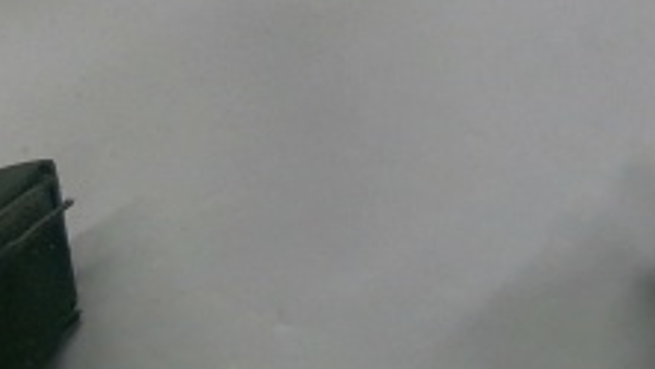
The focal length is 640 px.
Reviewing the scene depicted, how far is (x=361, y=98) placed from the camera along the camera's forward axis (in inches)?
4.93

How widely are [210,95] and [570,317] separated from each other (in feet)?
0.254

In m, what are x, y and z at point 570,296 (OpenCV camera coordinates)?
(0.043, 0.020, 0.111)

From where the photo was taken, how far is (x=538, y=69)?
12.9 cm

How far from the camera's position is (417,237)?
0.114 metres

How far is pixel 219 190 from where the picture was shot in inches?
4.62

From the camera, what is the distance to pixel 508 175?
120 mm

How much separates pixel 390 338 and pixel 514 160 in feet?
0.136

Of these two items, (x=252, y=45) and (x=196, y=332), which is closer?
(x=196, y=332)

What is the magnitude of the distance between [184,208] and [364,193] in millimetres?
33

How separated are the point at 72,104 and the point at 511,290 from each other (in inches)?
3.50

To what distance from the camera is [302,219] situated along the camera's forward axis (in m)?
0.115

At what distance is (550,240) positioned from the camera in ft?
0.376

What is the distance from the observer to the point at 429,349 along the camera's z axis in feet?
0.350

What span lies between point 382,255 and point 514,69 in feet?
0.157

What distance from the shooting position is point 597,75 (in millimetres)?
129

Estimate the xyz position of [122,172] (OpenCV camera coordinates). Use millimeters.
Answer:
(-38, -2, 119)

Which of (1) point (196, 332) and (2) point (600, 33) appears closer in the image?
(1) point (196, 332)

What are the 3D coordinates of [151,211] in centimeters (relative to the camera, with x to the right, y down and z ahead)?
(-3.2, 0.5, 11.6)

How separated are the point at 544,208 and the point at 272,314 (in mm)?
53
